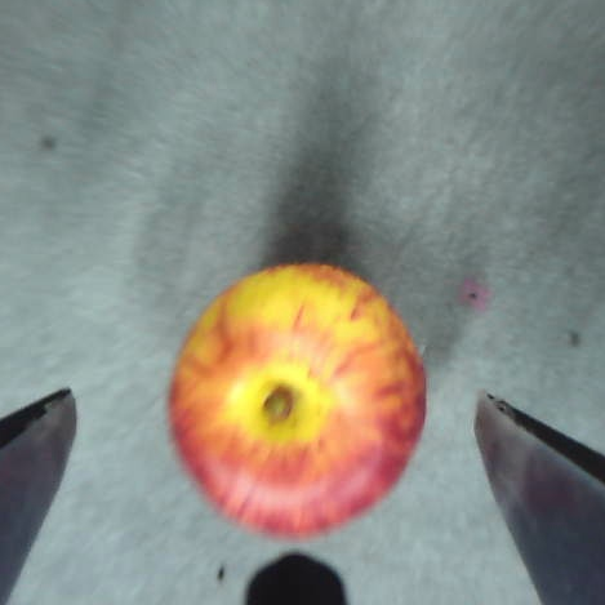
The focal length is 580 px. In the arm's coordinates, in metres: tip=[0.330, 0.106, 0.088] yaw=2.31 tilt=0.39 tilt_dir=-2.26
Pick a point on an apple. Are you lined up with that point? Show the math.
Apple: pixel (298, 399)
Going straight down, the gripper lands at: (291, 396)
Gap right in the image ≈ 0.002 m
Gap up in the image ≈ -0.001 m
Image right, in the arm's axes = (cos(yaw), sin(yaw)) = (cos(2.31), sin(2.31)) = (-0.674, 0.739)
Image up, in the arm's axes = (-sin(yaw), cos(yaw)) = (-0.739, -0.674)
Move = gap right * image right + gap up * image up = 0.002 * (-0.674, 0.739) + (-0.001) * (-0.739, -0.674) = (-0.001, 0.002) m
Target = tip + move = (0.330, 0.106) + (-0.001, 0.002) = (0.329, 0.108) m
Distance to move = sqrt((-0.001)^2 + 0.002^2) = 0.002 m
Lined up (within 0.02 m)? 0.002 < 0.02, so yes
